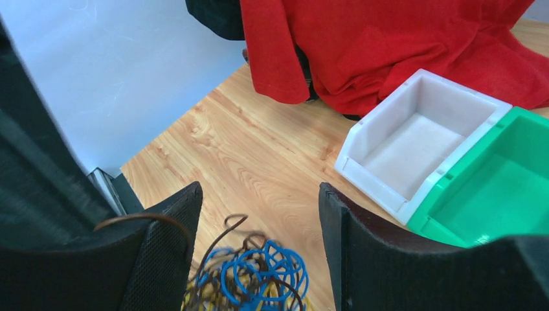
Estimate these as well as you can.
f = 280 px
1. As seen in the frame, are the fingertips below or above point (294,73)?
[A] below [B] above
[A]
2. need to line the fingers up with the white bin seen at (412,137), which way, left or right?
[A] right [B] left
[A]
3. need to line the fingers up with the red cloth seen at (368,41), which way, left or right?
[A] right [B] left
[A]
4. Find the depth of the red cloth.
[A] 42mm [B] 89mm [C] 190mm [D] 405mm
[D]
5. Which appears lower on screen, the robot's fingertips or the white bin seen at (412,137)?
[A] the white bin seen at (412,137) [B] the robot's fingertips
[B]
